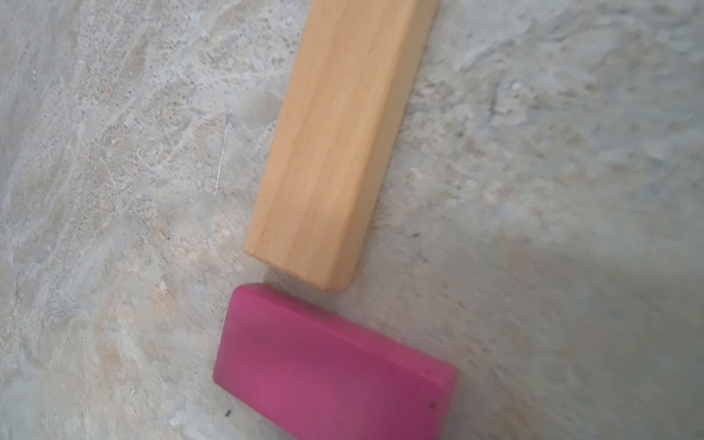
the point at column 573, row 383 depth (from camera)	10 centimetres
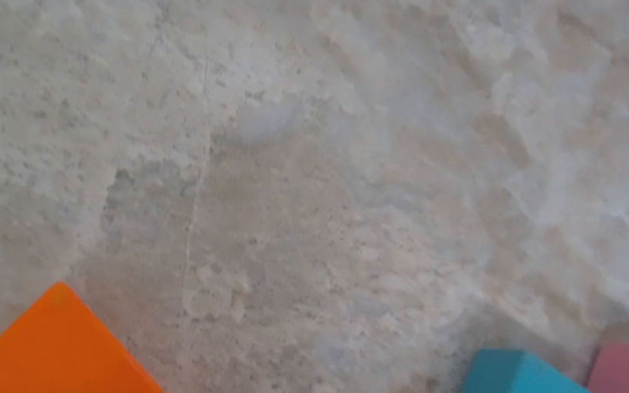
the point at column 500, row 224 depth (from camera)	13 centimetres
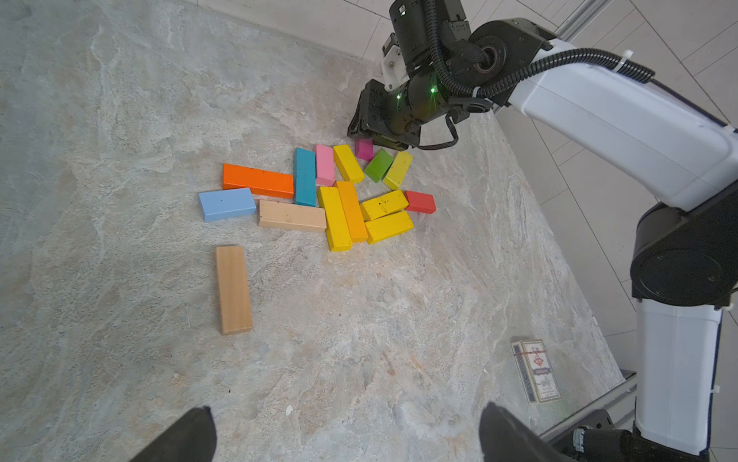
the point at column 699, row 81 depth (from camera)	60 centimetres
